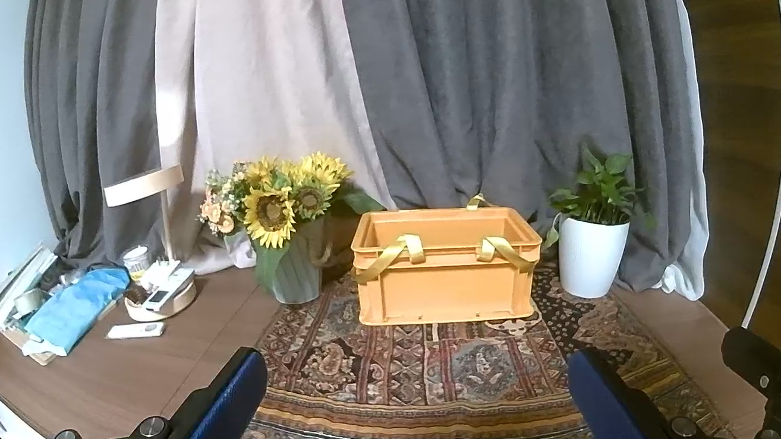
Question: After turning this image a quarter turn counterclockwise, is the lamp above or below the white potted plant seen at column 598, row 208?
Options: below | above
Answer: below

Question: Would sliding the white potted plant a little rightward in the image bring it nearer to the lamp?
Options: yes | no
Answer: no

